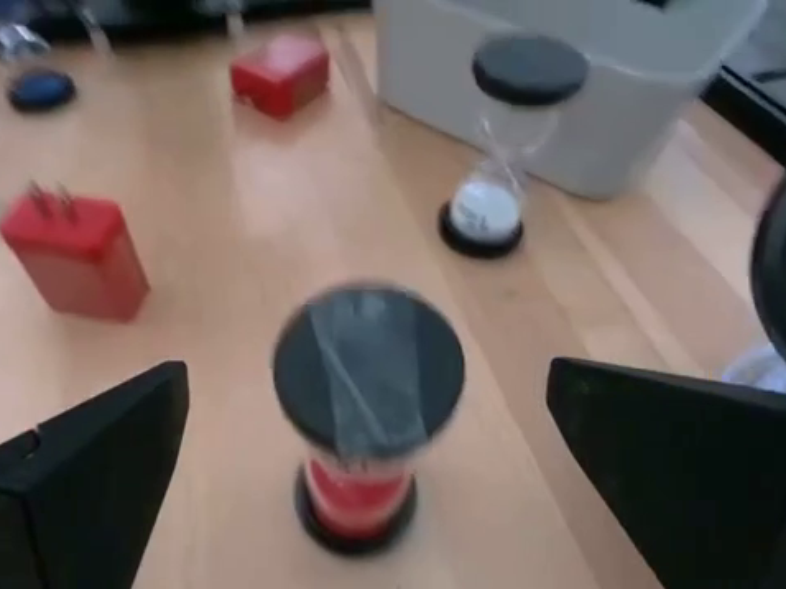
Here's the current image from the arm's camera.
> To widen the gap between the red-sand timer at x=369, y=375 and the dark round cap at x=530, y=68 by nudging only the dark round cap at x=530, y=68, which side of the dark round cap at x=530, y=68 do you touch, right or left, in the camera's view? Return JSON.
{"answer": "left"}
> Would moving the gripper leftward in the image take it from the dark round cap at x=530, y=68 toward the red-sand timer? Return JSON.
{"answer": "yes"}
